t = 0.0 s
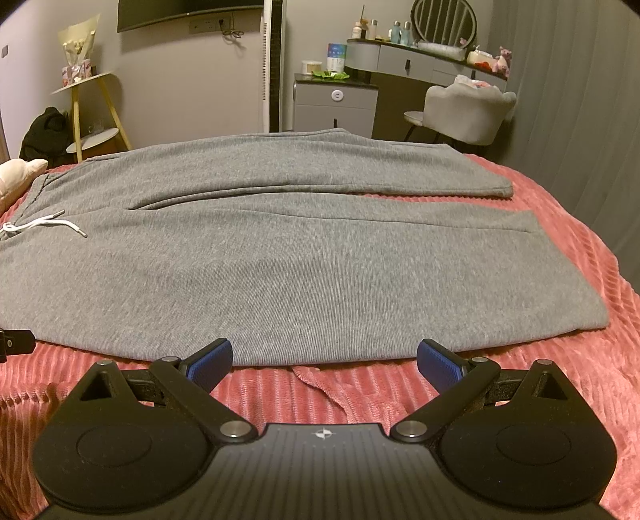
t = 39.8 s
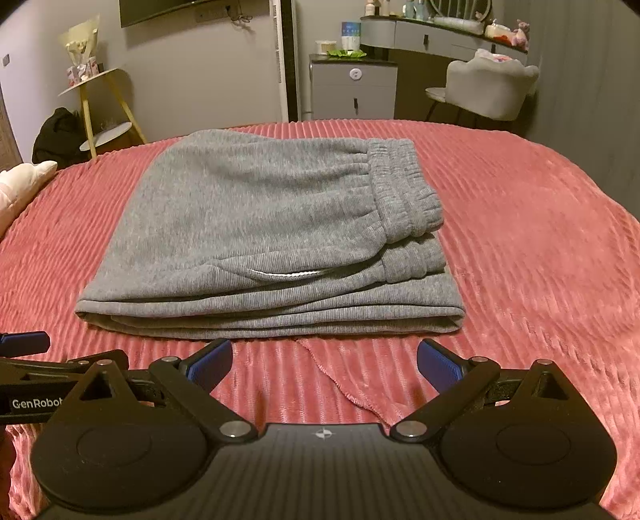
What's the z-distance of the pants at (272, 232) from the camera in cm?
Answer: roughly 24.5cm
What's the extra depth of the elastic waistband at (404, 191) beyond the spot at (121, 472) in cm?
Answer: roughly 18.7cm
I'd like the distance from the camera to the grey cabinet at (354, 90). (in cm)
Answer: roughly 121.3cm
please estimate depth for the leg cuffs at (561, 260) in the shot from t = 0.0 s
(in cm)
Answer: roughly 32.7cm
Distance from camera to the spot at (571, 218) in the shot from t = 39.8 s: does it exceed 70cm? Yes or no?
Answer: no
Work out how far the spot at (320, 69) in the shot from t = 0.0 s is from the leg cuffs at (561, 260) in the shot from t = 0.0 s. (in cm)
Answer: roughly 157.9cm
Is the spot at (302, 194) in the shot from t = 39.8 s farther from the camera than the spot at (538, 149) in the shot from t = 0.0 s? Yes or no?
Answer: no
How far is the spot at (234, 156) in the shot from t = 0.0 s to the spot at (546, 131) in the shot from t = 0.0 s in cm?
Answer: roughly 142.0cm
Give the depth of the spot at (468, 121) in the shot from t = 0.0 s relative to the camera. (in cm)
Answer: roughly 115.1cm
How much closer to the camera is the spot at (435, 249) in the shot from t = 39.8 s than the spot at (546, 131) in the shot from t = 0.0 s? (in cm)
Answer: 80.0cm
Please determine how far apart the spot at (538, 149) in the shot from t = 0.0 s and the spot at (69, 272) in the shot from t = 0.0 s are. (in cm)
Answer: roughly 169.5cm
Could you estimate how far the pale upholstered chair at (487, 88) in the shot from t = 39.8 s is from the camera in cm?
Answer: roughly 99.4cm
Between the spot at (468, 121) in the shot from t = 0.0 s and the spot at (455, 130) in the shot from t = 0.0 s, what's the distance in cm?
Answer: roughly 8.0cm
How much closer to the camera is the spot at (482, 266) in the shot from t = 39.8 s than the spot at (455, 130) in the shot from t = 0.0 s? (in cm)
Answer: 93.4cm
